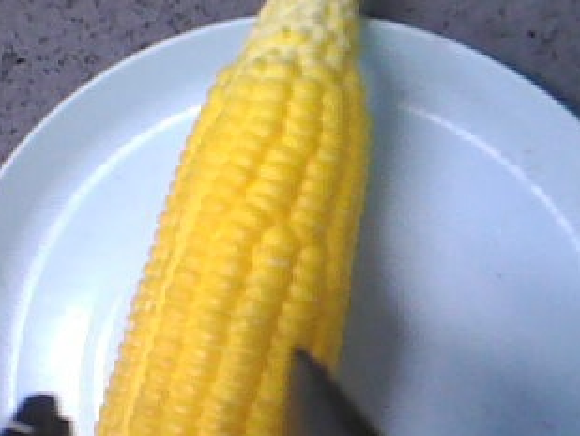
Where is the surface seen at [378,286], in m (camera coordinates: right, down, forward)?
(0.021, 0.017, 0.232)

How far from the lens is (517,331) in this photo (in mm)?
221

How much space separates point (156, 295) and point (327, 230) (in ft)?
0.13

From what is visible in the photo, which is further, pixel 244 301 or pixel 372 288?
pixel 372 288

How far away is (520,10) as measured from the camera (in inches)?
9.30

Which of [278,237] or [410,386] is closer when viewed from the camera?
[278,237]

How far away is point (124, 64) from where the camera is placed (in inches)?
9.16

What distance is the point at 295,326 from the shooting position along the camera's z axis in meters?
0.19

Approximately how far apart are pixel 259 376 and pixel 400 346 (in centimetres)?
5.0

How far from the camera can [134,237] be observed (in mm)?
244

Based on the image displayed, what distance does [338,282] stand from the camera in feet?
0.65

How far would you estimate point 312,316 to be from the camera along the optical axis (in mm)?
193

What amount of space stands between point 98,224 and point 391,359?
0.08 meters

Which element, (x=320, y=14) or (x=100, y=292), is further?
(x=100, y=292)

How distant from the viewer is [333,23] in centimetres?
20.4

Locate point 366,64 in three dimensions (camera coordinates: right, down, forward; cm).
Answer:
(1.8, -3.7, 22.8)

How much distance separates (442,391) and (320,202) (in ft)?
0.20

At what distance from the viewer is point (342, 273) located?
199 millimetres

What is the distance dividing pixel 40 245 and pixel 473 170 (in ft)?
0.37

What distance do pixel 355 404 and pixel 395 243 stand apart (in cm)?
12.7

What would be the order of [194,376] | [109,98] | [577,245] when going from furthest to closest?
[109,98] → [577,245] → [194,376]

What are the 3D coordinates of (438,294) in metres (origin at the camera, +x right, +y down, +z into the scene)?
(0.035, 0.018, 0.227)

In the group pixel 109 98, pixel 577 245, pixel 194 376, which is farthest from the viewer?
pixel 109 98
